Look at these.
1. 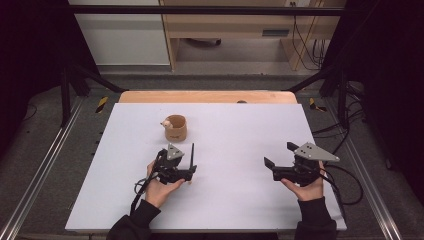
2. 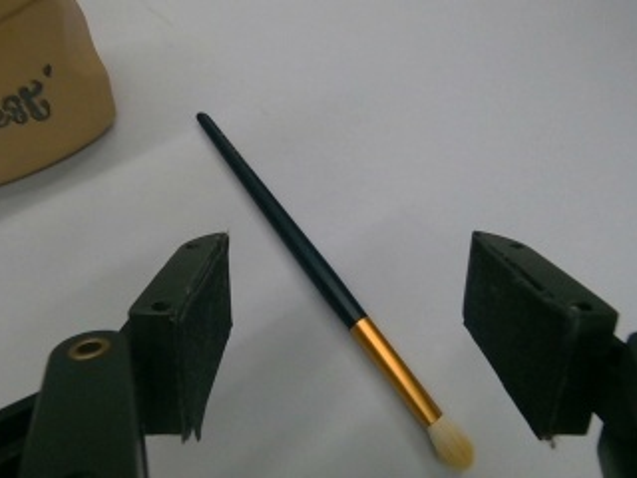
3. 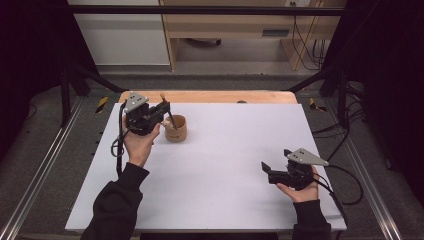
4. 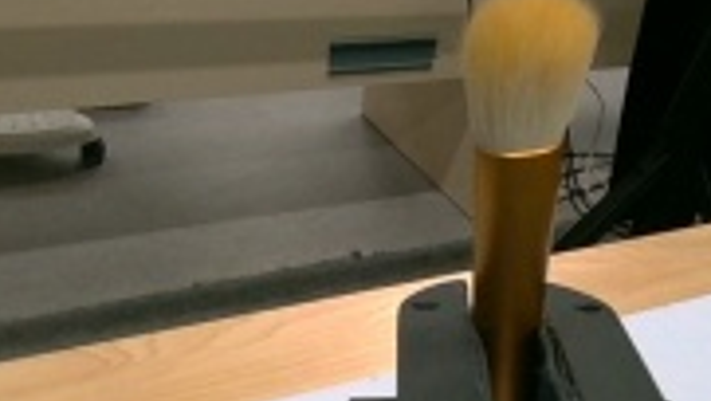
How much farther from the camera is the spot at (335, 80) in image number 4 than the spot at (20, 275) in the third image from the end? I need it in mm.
1410 millimeters

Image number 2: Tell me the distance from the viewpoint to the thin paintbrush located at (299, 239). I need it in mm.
151 millimeters

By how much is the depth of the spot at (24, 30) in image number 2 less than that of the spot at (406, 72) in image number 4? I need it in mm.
1474 millimeters

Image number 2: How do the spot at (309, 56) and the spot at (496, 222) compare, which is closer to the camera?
the spot at (496, 222)

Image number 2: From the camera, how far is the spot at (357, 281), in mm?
149 millimeters

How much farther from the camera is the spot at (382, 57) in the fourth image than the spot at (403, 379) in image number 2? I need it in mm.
1433 millimeters

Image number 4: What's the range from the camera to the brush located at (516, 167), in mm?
87 millimeters

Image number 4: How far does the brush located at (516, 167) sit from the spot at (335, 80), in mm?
1481 millimeters

